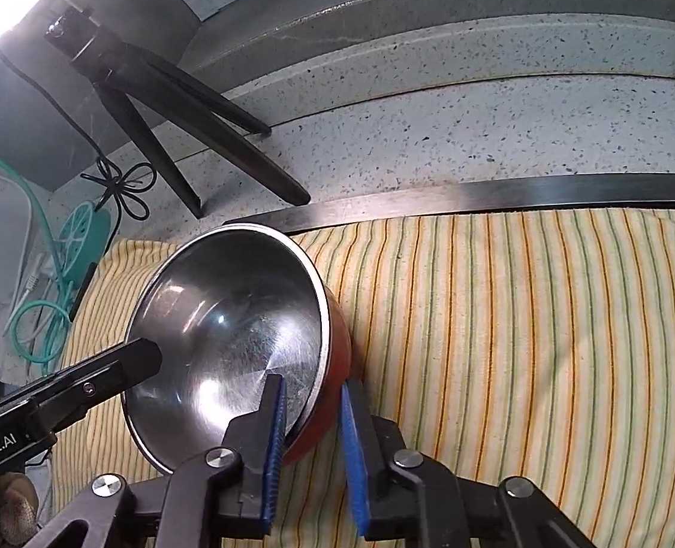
The nearer to the camera, of the point at (452, 228) and the point at (199, 191), is the point at (452, 228).
The nearer to the camera, of the point at (471, 57) and the point at (121, 80), is the point at (121, 80).
The nearer to the camera, of the point at (107, 469) and the point at (612, 325), is the point at (612, 325).
Between the point at (248, 66) and the point at (121, 80), the distance is twelve centimetres.
The point at (248, 66) appears at a camera distance of twenty-six centimetres.
